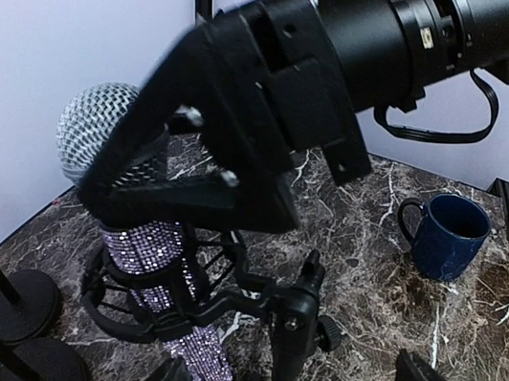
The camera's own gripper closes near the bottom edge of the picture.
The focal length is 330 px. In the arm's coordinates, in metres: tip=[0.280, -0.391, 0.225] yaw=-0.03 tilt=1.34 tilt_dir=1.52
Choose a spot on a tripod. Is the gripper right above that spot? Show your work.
Tripod: at (302, 330)
Where the gripper would land: below the image
Gap right in the image ≈ 0.008 m
Gap up in the image ≈ 0.035 m
Image right, in the arm's axes = (cos(yaw), sin(yaw)) = (cos(-0.03), sin(-0.03)) = (1.000, -0.030)
Image up, in the arm's axes = (-sin(yaw), cos(yaw)) = (0.030, 1.000)
Move = gap right × image right + gap up × image up = 0.008 × (1.000, -0.030) + 0.035 × (0.030, 1.000) = (0.009, 0.035) m
Goal = tip + move = (0.280, -0.391) + (0.009, 0.035) = (0.289, -0.356) m
Distance to move = √(0.009² + 0.035²) = 0.036 m
Lined up (within 0.02 m)? 0.036 ≥ 0.02, so no
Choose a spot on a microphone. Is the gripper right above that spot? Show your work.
Microphone: at (143, 249)
Where the gripper would land: below the image
Gap right in the image ≈ -0.068 m
Gap up in the image ≈ 0.058 m
Image right, in the arm's axes = (cos(yaw), sin(yaw)) = (cos(-0.03), sin(-0.03)) = (1.000, -0.030)
Image up, in the arm's axes = (-sin(yaw), cos(yaw)) = (0.030, 1.000)
Move = gap right × image right + gap up × image up = -0.068 × (1.000, -0.030) + 0.058 × (0.030, 1.000) = (-0.066, 0.060) m
Goal = tip + move = (0.280, -0.391) + (-0.066, 0.060) = (0.214, -0.331) m
Distance to move = √((-0.066)² + 0.060²) = 0.089 m
Lined up (within 0.02 m)? 0.089 ≥ 0.02, so no
